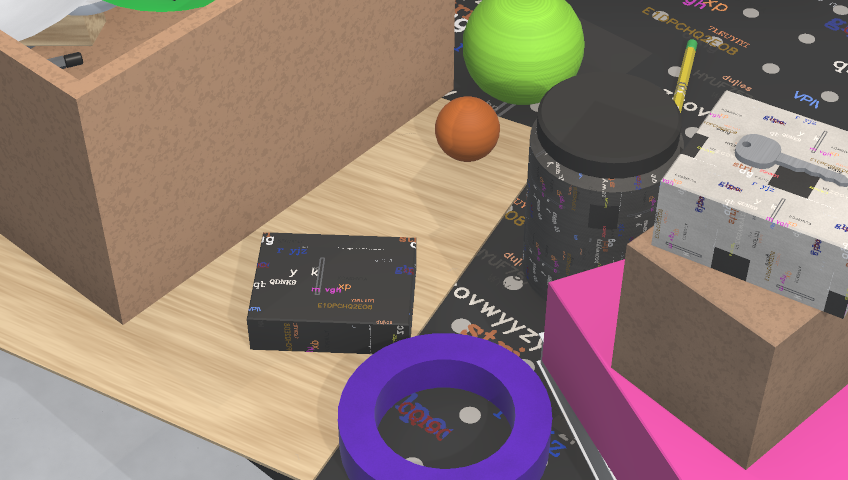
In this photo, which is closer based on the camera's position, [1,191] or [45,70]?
[45,70]

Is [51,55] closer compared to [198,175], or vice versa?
[198,175]

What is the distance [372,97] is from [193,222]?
0.157 m

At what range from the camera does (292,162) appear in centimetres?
93.8

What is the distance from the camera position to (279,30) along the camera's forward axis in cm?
86.6

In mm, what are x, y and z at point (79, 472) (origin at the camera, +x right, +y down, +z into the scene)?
(-376, 254, 1630)

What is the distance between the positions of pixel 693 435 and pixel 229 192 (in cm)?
33.3

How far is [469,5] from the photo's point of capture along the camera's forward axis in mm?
1122

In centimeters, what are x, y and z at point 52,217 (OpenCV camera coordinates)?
(-21.6, -1.3, 86.9)

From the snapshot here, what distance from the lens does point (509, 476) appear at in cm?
77.4

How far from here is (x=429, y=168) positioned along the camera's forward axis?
98.5 centimetres

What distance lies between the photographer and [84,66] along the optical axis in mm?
1060

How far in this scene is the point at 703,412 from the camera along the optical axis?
27.64 inches

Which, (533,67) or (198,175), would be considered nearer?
(198,175)

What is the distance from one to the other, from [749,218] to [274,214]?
1.273 ft

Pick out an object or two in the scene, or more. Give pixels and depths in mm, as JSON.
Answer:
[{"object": "jar", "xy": [594, 172], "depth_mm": 811}, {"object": "box", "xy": [332, 293], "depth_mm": 864}]

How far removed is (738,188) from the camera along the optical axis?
2.133 feet

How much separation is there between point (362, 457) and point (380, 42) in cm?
29.3
